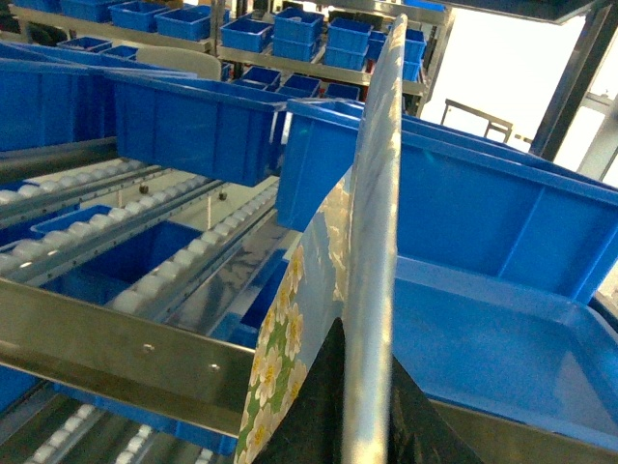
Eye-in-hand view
The point at (17, 401) lies at roughly 82.1cm from the camera.
Seen from the camera, the point at (558, 130) lies at a depth of 85.8cm.
Measured from the camera, the point at (182, 182) is 72.5cm away.
The point at (155, 213) sits 61.3cm from the camera.
The straight-line distance between the point at (17, 401) and the point at (558, 130) is 130.4cm.
The range from the camera to the point at (292, 133) is 48.0cm.
Between the point at (155, 213) and the point at (469, 205), the distance is 46.1cm.
From the lens, the point at (587, 49) is about 80.6cm away.
